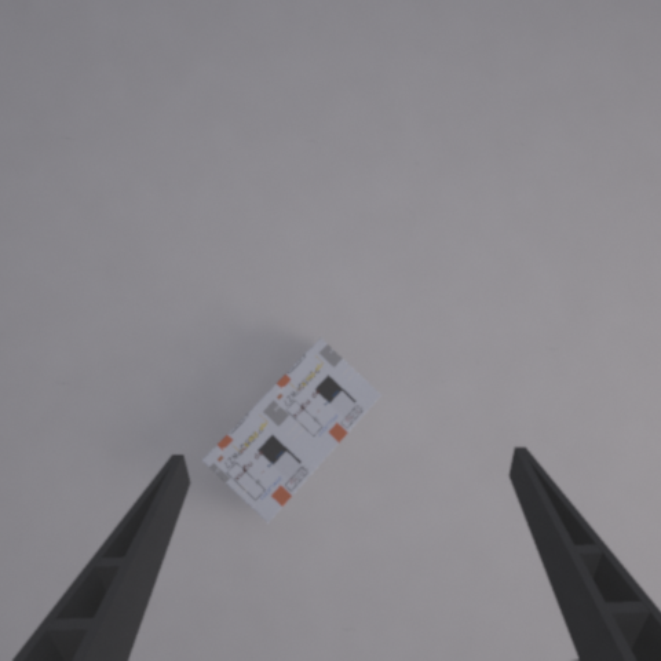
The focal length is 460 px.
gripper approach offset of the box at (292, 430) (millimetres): 230
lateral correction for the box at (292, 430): left
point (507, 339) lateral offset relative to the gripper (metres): right 0.172
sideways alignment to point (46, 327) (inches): left 11.0
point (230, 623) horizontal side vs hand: left
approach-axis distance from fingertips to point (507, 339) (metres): 0.341
